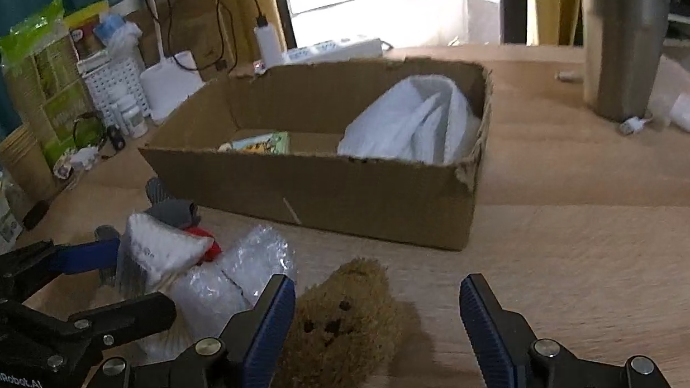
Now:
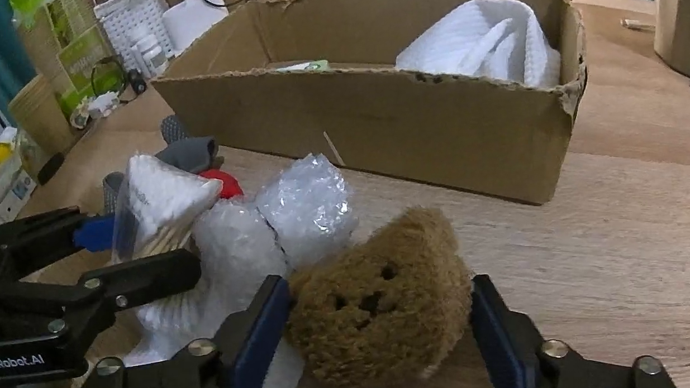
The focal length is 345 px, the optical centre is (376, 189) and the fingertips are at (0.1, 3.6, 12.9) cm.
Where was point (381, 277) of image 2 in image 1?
[340, 308]
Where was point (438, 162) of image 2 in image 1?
[374, 221]
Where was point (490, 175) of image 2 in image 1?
[415, 230]
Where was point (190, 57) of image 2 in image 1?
[169, 126]
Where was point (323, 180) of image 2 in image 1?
[274, 246]
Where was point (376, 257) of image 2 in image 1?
[335, 293]
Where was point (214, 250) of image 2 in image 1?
[185, 297]
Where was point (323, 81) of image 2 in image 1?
[280, 161]
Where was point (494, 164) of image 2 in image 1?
[416, 222]
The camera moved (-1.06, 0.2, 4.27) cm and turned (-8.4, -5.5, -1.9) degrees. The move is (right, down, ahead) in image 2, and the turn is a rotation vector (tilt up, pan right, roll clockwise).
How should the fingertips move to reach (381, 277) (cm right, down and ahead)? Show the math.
Match in image 1: (340, 308)
Lens distortion: too large to triangulate
Depth by eye ≈ 10.9 cm
Right of the camera = (x - centre x) × depth / focal length = (381 - 376) × 10.9 / 345 = 0.2 cm
Down from the camera = (y - centre y) × depth / focal length = (277 - 189) × 10.9 / 345 = 2.8 cm
Offset = (right, down, depth) - fingertips = (0.2, 2.8, 10.9) - (0.1, 3.6, 12.9) = (0.1, -0.8, -2.0) cm
If I closed now, would that point be between the fingertips? maybe
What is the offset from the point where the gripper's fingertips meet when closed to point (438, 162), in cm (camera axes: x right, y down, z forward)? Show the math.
Match in image 1: (374, 221)
Lens distortion: small
Without the rotation = (374, 221) rotated by (8.4, 5.5, 1.9) degrees = (407, 171)
Parallax in x = 407 - 438 = -31 px
Pixels from centre = 407 - 376 = 31 px
Depth = (focal length × move right - pixels from centre × move ahead) / parallax = (345 × (-1.06) - 31 × 4.27) / (-31) = (-365.7 - 132.37) / (-31) = -498.07 / (-31) = 16.1 cm
Right of the camera = (x - centre x) × depth / focal length = (438 - 376) × 16.1 / 345 = 2.9 cm
Down from the camera = (y - centre y) × depth / focal length = (162 - 189) × 16.1 / 345 = -1.3 cm
Offset = (right, down, depth) - fingertips = (2.9, -1.3, 16.1) - (0.1, 3.6, 12.9) = (2.8, -4.9, 3.2) cm
If I closed now, would that point be between the fingertips? no
